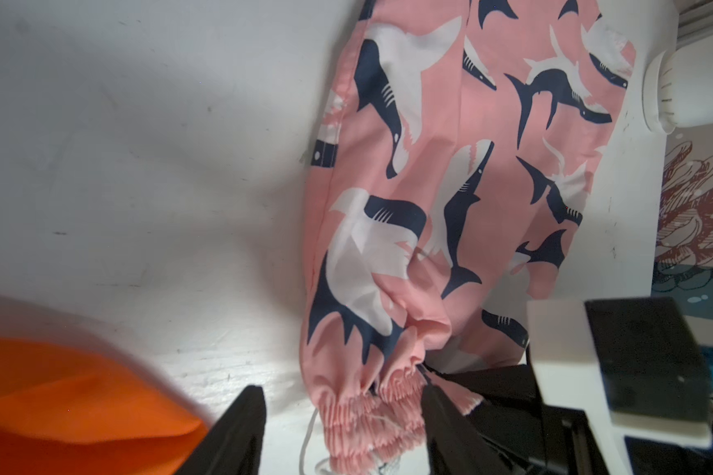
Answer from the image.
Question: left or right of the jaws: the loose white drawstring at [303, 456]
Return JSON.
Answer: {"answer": "left"}

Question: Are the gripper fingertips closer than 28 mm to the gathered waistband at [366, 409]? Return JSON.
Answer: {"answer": false}

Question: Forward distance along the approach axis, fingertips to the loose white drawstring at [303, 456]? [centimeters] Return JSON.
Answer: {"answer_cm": 3}

